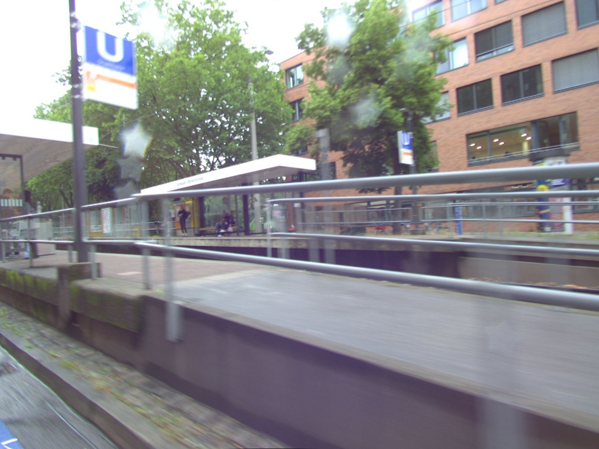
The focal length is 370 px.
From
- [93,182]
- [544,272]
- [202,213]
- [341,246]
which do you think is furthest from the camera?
[93,182]

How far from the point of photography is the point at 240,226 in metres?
18.0

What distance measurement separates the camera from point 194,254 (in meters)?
18.4

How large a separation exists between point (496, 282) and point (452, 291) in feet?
5.39

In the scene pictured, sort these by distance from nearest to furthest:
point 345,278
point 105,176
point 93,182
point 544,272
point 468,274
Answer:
point 544,272, point 468,274, point 345,278, point 93,182, point 105,176

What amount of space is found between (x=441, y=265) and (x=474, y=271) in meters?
0.96

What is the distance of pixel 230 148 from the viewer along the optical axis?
24761 millimetres

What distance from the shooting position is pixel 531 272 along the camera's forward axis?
30.3 feet

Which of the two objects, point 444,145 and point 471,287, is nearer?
point 471,287

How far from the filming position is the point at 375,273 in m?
10.6

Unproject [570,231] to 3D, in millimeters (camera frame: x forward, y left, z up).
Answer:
(2975, -2047, -55)

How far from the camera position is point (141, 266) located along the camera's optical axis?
5353mm

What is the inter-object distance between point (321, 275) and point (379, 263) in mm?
1924

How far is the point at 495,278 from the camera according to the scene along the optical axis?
31.8 feet

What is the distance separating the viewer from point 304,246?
42.9 ft

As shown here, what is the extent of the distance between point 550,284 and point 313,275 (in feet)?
19.8

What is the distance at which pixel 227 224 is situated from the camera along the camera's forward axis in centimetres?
1825

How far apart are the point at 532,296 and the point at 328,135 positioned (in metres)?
6.01

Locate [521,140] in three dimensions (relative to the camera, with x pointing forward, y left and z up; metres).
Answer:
(29.26, -16.67, 6.17)

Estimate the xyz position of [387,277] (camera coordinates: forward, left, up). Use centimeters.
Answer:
(1045, -239, -142)

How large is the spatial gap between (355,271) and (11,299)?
360 inches

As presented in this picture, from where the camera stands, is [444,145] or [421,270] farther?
[444,145]

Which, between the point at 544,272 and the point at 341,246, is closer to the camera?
the point at 544,272
